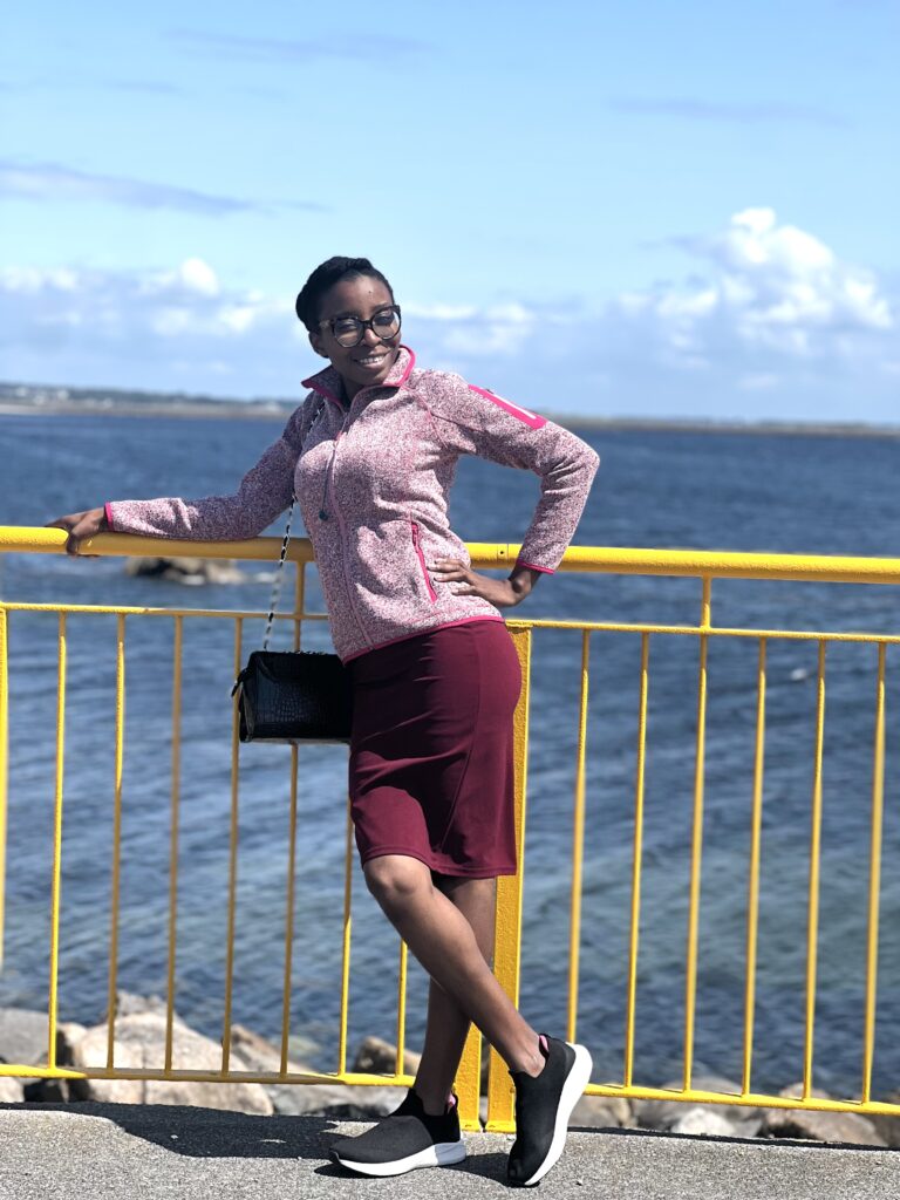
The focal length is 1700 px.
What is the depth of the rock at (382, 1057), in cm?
921.1
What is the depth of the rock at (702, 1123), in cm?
887.5
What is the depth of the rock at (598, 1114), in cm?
910.9
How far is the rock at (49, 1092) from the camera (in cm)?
774.6
